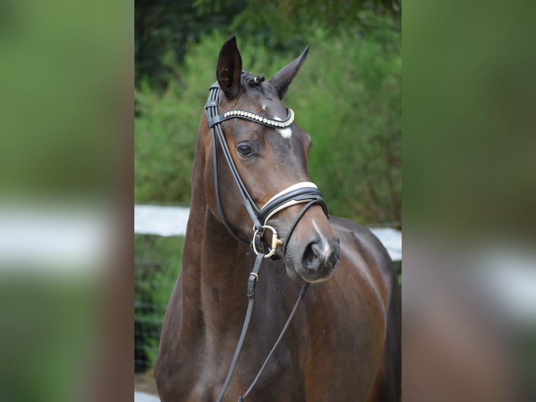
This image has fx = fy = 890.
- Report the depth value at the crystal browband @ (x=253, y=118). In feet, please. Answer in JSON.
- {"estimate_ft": 7.6}
